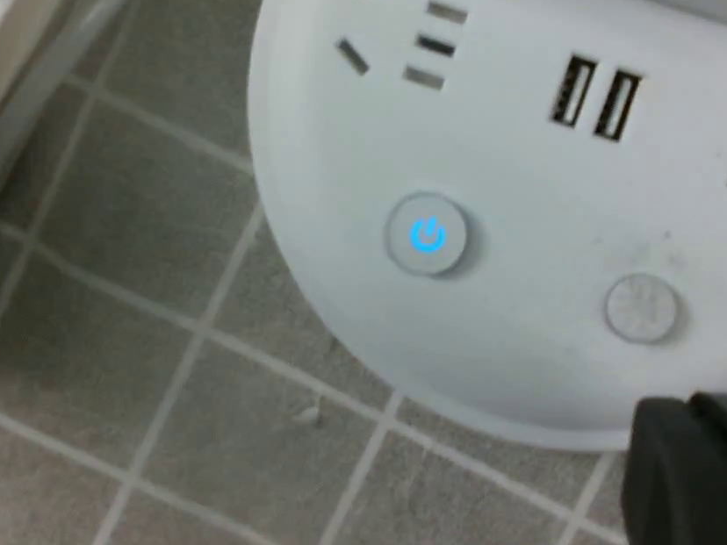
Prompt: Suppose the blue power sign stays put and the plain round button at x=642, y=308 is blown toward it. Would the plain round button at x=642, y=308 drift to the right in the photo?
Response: no

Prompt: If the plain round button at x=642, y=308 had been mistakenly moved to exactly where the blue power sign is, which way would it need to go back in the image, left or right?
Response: right

